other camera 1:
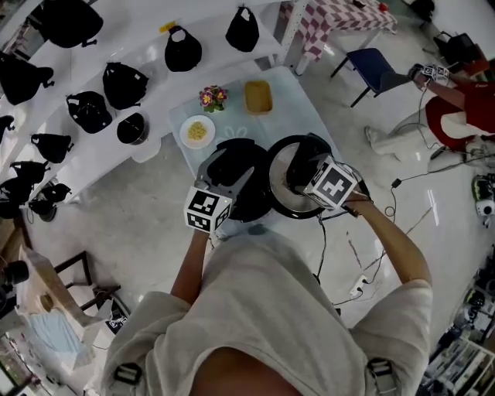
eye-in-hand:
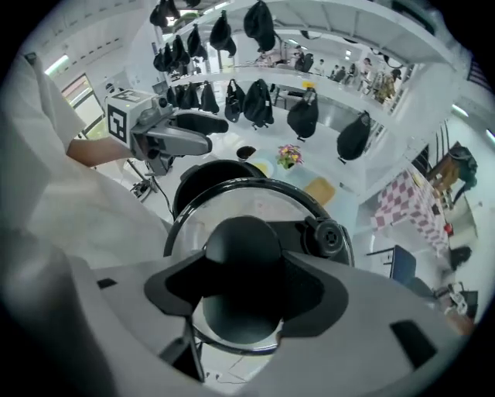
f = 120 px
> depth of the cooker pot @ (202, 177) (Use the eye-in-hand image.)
32.8 centimeters
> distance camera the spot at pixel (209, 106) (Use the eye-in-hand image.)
73.7 centimeters
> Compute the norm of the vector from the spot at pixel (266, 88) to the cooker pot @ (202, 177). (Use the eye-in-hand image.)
56.8 centimeters
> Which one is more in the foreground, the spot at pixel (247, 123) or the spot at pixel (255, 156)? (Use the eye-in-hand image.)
the spot at pixel (255, 156)
